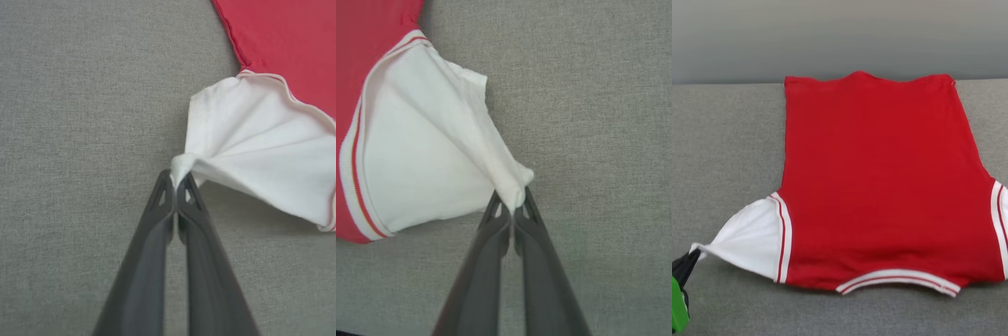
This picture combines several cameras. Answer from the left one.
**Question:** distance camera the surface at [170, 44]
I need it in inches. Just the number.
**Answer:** 8.7

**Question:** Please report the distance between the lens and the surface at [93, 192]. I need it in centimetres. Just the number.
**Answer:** 16.2

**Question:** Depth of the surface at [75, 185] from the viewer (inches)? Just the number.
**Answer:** 6.3

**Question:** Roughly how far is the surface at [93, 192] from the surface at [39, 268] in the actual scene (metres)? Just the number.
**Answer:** 0.058

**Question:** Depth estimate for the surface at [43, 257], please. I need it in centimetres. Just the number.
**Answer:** 14.6

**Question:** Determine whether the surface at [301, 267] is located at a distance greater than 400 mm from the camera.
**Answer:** no

